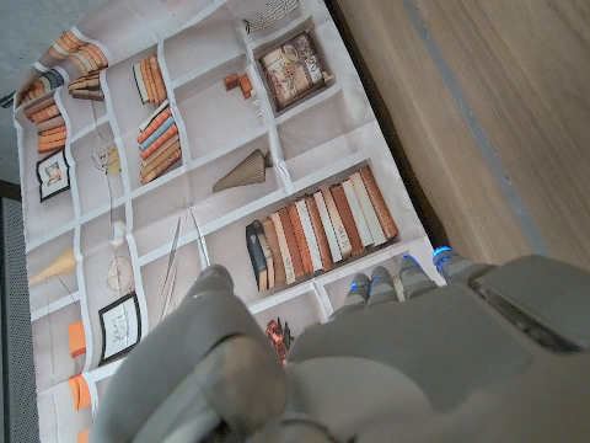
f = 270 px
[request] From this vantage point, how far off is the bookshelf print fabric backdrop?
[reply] I'd estimate 581mm.
